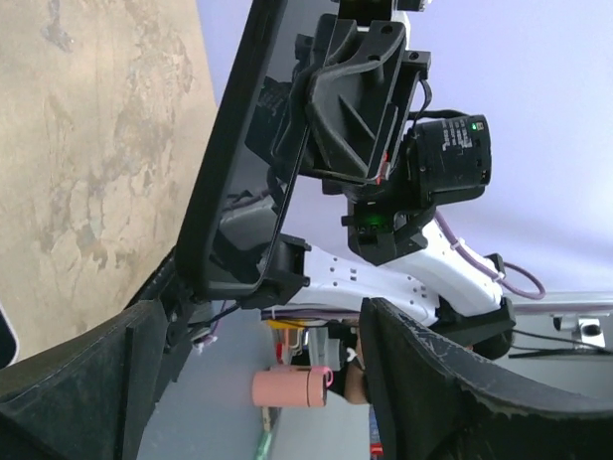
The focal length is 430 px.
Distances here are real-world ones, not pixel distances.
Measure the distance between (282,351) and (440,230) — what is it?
2.191 ft

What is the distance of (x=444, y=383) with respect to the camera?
77 millimetres

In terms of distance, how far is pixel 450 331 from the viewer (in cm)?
53.0

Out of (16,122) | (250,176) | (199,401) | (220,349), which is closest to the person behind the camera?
(250,176)

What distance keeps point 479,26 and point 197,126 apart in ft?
1.447

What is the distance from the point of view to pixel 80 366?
3.34 inches

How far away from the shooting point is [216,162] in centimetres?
13.0

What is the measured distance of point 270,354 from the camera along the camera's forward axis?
949 millimetres

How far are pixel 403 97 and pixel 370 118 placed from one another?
38 millimetres

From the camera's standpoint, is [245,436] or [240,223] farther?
[245,436]

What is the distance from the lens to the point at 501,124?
70.0cm

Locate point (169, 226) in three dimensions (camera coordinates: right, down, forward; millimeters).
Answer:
(-168, -5, 516)

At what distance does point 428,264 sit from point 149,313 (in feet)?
1.191

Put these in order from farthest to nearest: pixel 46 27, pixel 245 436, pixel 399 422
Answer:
pixel 245 436, pixel 46 27, pixel 399 422

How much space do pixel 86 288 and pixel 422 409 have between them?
0.343 metres

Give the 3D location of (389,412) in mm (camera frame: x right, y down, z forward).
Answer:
(22, 48, 113)

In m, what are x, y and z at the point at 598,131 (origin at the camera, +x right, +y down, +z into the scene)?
(0.458, -0.154, 0.688)

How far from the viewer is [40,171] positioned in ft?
1.019

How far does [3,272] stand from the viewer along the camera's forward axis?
274mm

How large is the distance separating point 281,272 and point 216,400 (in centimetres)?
26.1

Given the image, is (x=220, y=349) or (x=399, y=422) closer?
(x=399, y=422)

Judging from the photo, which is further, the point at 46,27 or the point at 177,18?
the point at 177,18

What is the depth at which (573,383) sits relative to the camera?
9.871 feet
